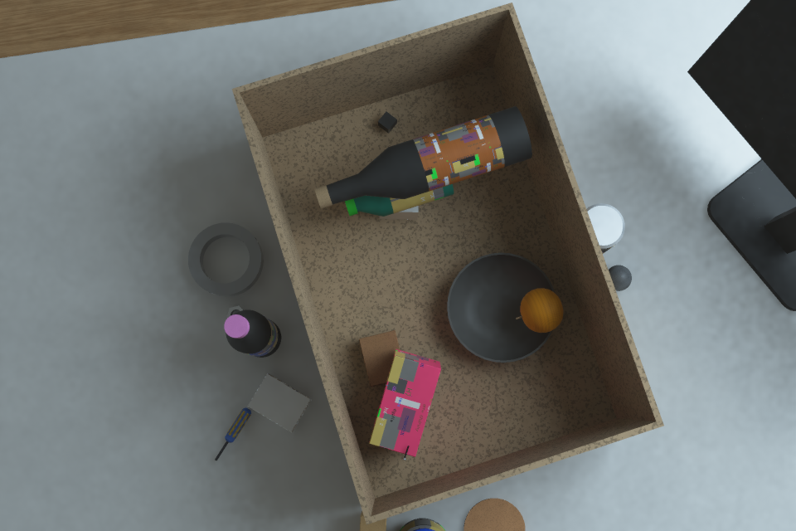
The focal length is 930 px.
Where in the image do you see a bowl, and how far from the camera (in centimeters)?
(496, 307), 142.2 centimeters

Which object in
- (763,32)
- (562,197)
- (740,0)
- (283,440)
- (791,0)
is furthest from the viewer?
(740,0)

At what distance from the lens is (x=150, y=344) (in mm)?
1421

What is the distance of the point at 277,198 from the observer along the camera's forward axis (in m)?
1.34

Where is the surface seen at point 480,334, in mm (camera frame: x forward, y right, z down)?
(1414, 126, 106)

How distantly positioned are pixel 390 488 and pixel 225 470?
0.25 meters

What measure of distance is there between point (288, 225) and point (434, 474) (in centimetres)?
43.4

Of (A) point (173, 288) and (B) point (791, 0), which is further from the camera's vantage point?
(A) point (173, 288)

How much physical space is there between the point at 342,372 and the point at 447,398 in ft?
0.54

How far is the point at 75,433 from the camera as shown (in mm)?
1402

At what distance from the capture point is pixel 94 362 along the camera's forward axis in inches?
55.80

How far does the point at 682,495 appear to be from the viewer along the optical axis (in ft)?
4.56

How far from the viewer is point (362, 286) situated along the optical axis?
1.43 metres

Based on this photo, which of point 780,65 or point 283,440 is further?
point 283,440

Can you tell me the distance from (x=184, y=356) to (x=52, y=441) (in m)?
0.23

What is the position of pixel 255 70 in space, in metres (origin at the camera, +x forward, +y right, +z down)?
(1.483, -0.228, -0.311)

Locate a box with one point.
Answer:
[405,402]

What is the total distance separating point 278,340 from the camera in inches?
54.72

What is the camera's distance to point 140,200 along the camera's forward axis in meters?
1.45
